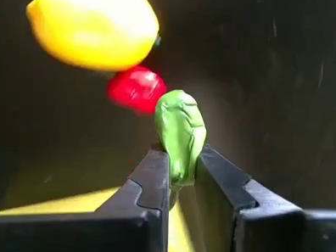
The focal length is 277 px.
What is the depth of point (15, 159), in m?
0.213
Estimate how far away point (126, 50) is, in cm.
14.9
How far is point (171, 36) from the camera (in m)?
0.176
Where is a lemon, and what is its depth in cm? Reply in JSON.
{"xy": [92, 19], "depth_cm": 13.6}
